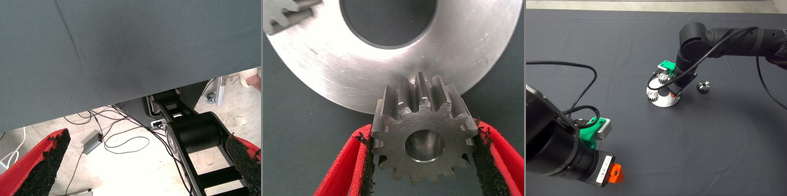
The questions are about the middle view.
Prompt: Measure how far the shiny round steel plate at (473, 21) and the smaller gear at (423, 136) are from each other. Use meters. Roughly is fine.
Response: 0.06 m

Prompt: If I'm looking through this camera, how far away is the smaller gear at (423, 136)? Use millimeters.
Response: 90 mm from the camera.

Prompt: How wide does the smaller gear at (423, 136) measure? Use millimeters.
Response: I'd put it at 38 mm.

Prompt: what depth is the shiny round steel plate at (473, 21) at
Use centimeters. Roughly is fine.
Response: I'd say 11 cm.

